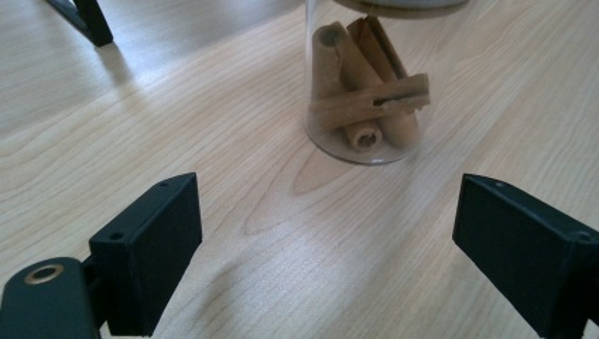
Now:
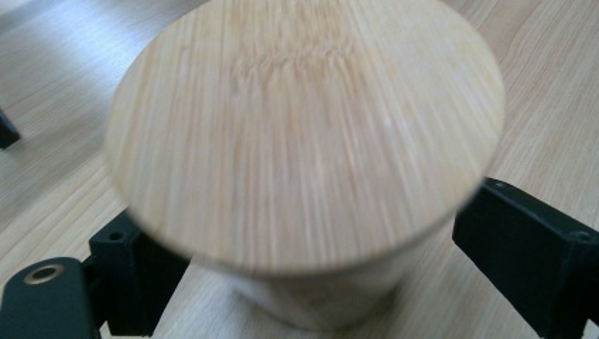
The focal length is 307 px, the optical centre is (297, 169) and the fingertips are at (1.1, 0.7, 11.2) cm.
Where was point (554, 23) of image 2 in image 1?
[542, 16]
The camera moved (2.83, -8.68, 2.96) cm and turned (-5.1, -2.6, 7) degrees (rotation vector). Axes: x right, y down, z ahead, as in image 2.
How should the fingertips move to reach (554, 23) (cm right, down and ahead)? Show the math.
Match in image 1: (542, 16)
Lens distortion: small
Without the rotation = (542, 16) rotated by (5.1, 2.6, -7) degrees = (556, -60)
Shift in y = -60 - 23 = -83 px
Pixels from centre = -60 - 169 = -229 px
Depth = (focal length * move down - pixels from centre * move ahead) / shift = (307 * (-8.68) - (-229) * 2.96) / (-83) = (-2664.76 - (-677.84)) / (-83) = -1986.92 / (-83) = 23.9 cm
Right of the camera ~ 20.2 cm
Down from the camera ~ -11.5 cm
From the fingertips = (right, down, depth) - fingertips = (20.2, -11.5, 23.9) - (1.1, 0.7, 11.2) = (19.1, -12.2, 12.7) cm
If I closed now, would that point be between the fingertips? no
